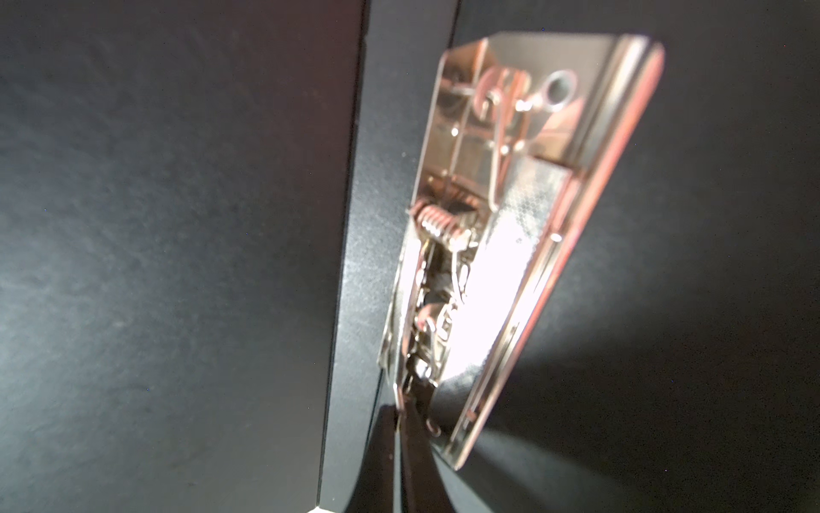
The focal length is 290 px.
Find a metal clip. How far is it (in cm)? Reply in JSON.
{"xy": [559, 148], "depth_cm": 5.3}
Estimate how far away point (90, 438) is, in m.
0.087
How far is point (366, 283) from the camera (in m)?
0.097
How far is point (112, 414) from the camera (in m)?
0.086
